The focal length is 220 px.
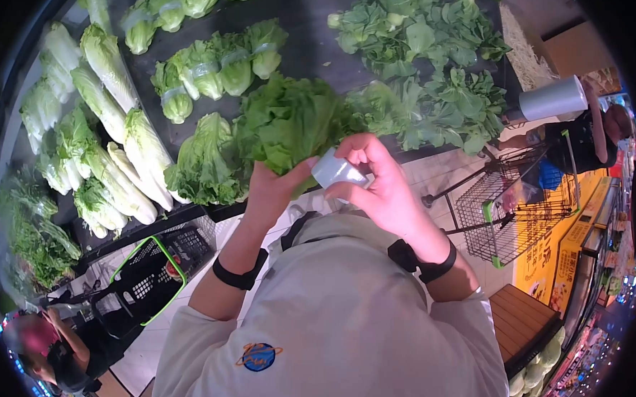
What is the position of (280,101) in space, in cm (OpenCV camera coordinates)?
(-4.6, -12.3, 25.7)

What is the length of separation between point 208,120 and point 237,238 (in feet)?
1.16

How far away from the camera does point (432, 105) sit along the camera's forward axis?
60.6 cm

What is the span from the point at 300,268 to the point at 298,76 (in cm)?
49.1

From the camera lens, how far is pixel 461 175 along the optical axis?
4.910 feet

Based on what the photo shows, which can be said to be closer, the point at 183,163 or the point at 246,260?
the point at 246,260

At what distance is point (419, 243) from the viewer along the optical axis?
26.1 centimetres

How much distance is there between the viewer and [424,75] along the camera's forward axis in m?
0.56

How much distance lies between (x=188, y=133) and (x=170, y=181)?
0.475ft

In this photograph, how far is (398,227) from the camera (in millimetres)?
251

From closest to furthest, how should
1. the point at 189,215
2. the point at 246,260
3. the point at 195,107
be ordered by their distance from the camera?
the point at 246,260
the point at 195,107
the point at 189,215

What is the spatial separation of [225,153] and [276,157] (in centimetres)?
26.2

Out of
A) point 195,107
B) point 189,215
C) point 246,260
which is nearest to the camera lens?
point 246,260

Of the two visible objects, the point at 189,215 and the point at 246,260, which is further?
the point at 189,215

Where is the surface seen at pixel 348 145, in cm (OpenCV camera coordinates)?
(3.3, -5.8, 23.5)

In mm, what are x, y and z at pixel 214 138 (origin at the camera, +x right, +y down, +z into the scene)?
(-240, -144, 466)

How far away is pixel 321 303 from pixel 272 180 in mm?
187

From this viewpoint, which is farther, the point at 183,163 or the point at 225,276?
the point at 183,163

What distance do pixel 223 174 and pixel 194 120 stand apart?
0.692ft

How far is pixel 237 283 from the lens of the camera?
32.6cm

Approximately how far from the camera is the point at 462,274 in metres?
0.28

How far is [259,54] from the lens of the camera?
1.494 feet

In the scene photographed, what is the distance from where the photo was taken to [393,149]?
0.69 metres
